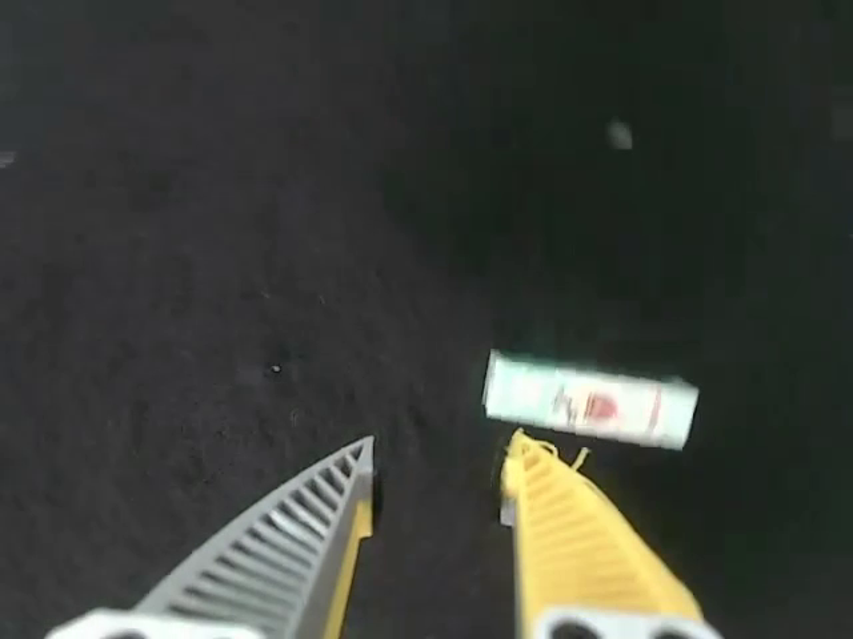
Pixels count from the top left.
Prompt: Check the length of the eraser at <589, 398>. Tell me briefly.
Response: Probably 6.9cm.

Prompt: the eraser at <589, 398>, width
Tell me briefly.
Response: I'd put it at 2.1cm.

